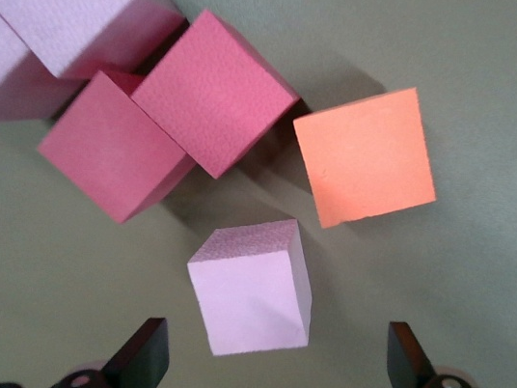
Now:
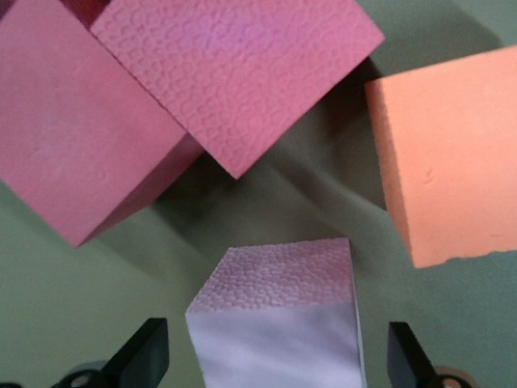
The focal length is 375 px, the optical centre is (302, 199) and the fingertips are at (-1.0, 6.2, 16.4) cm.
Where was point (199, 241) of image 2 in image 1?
[195, 226]
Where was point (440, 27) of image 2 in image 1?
[346, 79]
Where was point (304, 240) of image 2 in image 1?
[266, 222]
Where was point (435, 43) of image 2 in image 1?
[344, 90]
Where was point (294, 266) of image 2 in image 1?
[257, 236]
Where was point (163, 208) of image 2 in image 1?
[171, 204]
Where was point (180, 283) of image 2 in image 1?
[183, 254]
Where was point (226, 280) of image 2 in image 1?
[213, 246]
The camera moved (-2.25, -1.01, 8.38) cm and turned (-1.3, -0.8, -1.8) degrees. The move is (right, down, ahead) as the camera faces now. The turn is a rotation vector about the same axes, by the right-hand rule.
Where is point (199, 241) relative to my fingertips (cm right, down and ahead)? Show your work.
Same point in image 1: (195, 226)
Lens distortion: small
Without the rotation = (195, 226) rotated by (1.3, 0.8, 1.8) degrees = (200, 214)
Shift in y = 214 - 241 = -27 px
Pixels from centre = 214 - 199 = 15 px
Depth = (focal length * move down - pixels from centre * move ahead) / shift = (375 * (-1.01) - 15 * 8.38) / (-27) = (-378.75 - 125.7) / (-27) = -504.45 / (-27) = 18.7 cm
Right of the camera = (x - centre x) * depth / focal length = (199 - 302) * 18.7 / 375 = -5.1 cm
Down from the camera = (y - centre y) * depth / focal length = (241 - 199) * 18.7 / 375 = 2.1 cm
From the fingertips = (right, down, depth) - fingertips = (-5.1, 2.1, 18.7) - (-1.0, 6.2, 16.4) = (-4.1, -4.1, 2.3) cm
Would closing now pinch that exact spot? no
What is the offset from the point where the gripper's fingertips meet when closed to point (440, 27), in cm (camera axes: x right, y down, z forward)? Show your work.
Same point in image 1: (346, 79)
Lens distortion: small
Without the rotation = (346, 79) rotated by (1.3, 0.8, 1.8) degrees = (356, 71)
Shift in x = 356 - 440 = -84 px
Pixels from centre = 356 - 302 = 54 px
Depth = (focal length * move right - pixels from centre * move ahead) / shift = (375 * (-2.25) - 54 * 8.38) / (-84) = (-843.75 - 452.52) / (-84) = -1296.27 / (-84) = 15.4 cm
Right of the camera = (x - centre x) * depth / focal length = (440 - 302) * 15.4 / 375 = 5.7 cm
Down from the camera = (y - centre y) * depth / focal length = (27 - 199) * 15.4 / 375 = -7.1 cm
From the fingertips = (right, down, depth) - fingertips = (5.7, -7.1, 15.4) - (-1.0, 6.2, 16.4) = (6.7, -13.3, -1.0) cm
Would closing now pinch that exact spot? no
